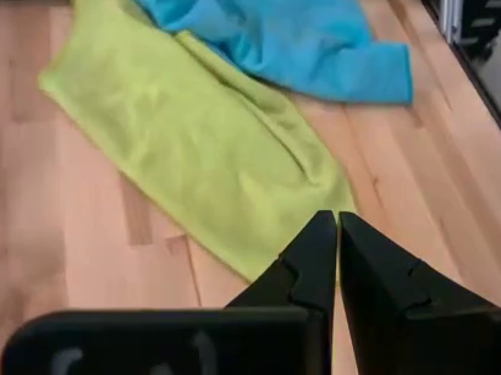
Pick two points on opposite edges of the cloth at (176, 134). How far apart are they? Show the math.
Physical size ≈ 13.9 cm
Edges: (134, 181), (236, 69)
Apparent size = √((236 - 134)² + (181 - 69)²) = 151 px
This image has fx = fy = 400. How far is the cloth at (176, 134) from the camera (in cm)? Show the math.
Distance = focal length · physical size / apparent size = 400 · 13.9 / 151 = 36.8 cm
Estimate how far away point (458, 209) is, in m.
0.39
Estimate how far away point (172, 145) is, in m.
0.34
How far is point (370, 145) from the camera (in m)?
0.40
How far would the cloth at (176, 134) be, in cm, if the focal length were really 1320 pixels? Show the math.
Distance = focal length · physical size / apparent size = 1320 · 13.9 / 151 = 121.5 cm
